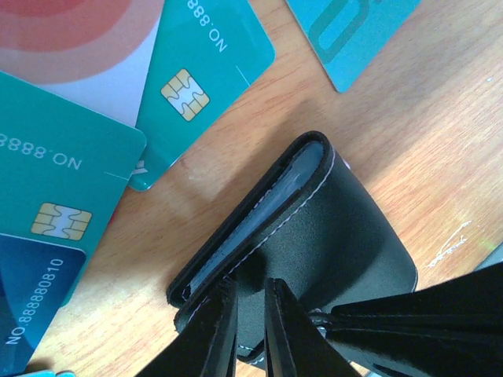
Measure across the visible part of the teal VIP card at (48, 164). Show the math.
True size: about 3.3 cm
Edges: (18, 236), (74, 104)
Size in pixels = sqrt((74 - 18)^2 + (236 - 104)^2) = 143 px
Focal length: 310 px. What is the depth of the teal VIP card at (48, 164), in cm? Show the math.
Distance = focal length * true size / size in pixels = 310 * 3.3 / 143 = 7.2 cm
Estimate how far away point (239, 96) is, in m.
0.085
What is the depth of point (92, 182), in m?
0.073
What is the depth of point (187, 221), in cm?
9.4
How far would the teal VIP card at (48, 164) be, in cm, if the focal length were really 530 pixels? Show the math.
Distance = focal length * true size / size in pixels = 530 * 3.3 / 143 = 12.2 cm
